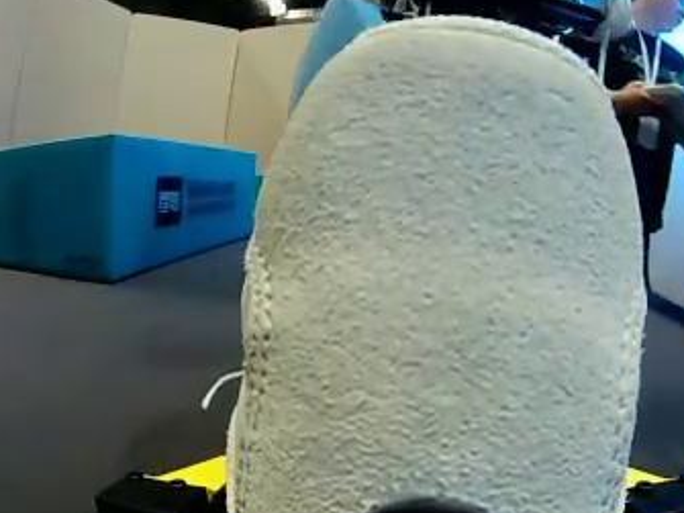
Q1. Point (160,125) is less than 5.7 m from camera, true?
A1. Yep

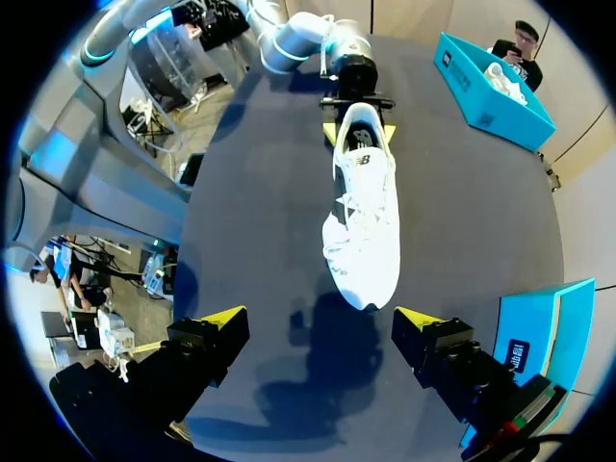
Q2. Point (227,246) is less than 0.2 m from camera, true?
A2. Nope

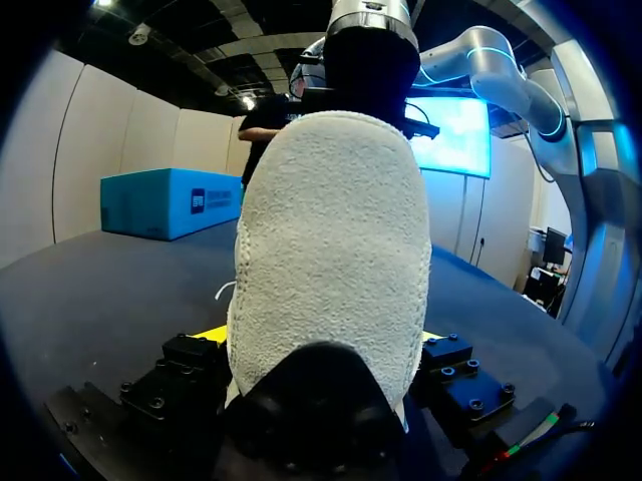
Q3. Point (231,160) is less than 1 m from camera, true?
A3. Nope

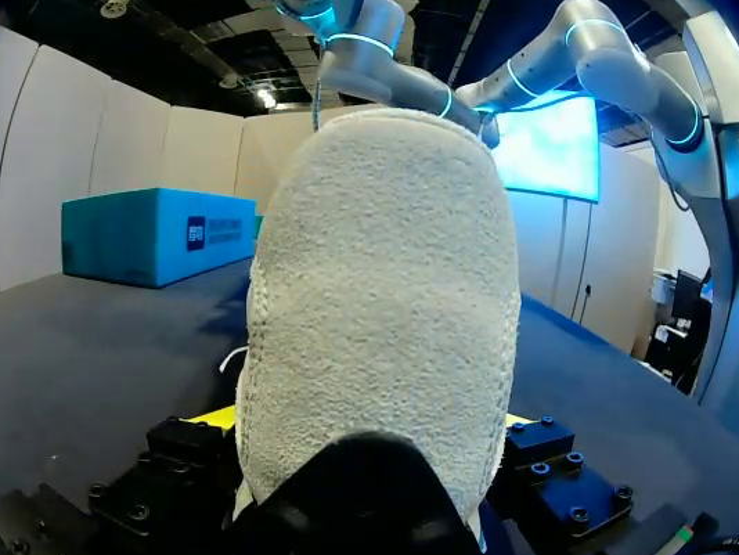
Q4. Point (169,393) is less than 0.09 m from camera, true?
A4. Nope

